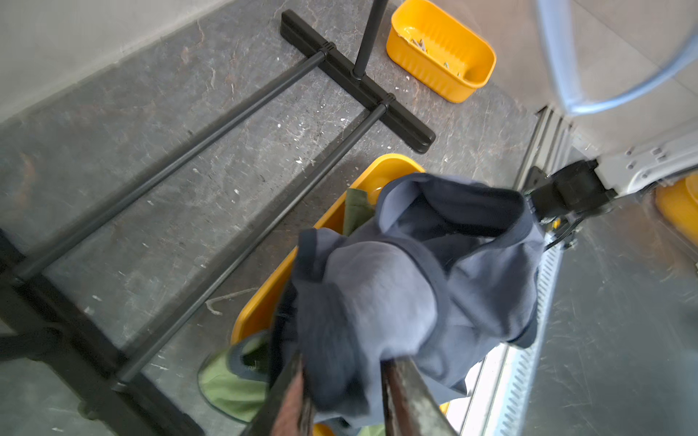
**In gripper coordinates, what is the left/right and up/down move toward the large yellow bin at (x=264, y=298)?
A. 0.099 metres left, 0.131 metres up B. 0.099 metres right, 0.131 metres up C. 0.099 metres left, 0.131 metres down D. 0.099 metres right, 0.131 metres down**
C. 0.099 metres left, 0.131 metres down

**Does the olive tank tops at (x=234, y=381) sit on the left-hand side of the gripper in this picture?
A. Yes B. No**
A. Yes

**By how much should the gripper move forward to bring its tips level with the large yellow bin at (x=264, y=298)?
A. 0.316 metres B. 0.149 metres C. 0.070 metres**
B. 0.149 metres

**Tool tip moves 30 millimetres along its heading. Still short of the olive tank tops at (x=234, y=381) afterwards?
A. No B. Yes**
B. Yes

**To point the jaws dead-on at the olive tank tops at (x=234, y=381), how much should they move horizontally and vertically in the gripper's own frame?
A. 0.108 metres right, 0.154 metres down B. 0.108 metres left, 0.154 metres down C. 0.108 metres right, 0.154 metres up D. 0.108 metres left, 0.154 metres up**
B. 0.108 metres left, 0.154 metres down

